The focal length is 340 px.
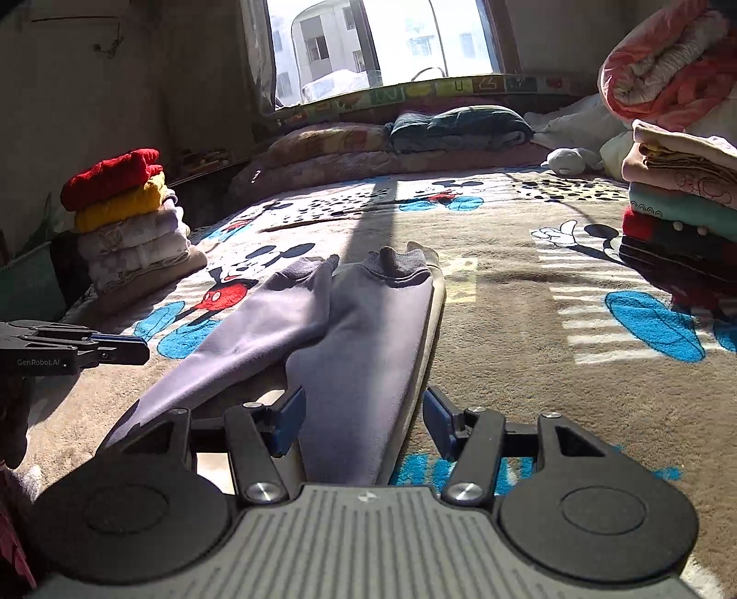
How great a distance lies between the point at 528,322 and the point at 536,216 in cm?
33.6

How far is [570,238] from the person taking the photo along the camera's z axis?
42.0 cm

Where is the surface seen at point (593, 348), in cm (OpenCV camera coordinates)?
(18.1, 3.0, 22.7)

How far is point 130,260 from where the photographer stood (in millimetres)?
527

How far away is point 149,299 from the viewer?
1.765ft

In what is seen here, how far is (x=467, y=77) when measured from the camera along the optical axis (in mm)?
1328

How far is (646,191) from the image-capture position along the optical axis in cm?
28.0

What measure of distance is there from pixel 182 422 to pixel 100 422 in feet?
0.959

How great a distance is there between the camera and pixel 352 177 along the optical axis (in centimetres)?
127.8

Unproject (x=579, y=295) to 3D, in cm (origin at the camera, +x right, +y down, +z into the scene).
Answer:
(21.5, -1.6, 29.5)

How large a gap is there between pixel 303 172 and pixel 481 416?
4.700ft

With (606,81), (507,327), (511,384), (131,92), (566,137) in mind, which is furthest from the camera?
(131,92)

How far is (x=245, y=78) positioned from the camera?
4.771ft

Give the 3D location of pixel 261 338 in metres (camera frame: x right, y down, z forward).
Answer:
(-0.090, 0.024, 0.293)

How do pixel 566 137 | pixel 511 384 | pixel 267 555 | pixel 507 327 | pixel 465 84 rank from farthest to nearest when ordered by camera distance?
1. pixel 465 84
2. pixel 566 137
3. pixel 507 327
4. pixel 511 384
5. pixel 267 555

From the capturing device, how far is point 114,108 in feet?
4.730

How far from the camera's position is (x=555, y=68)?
1.182m

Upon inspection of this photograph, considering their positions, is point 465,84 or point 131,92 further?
point 131,92

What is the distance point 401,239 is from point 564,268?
24.9 centimetres

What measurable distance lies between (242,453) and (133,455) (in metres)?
0.025

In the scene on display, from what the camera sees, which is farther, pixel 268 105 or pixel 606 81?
pixel 268 105

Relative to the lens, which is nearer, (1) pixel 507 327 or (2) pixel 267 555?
(2) pixel 267 555

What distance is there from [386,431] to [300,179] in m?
1.356
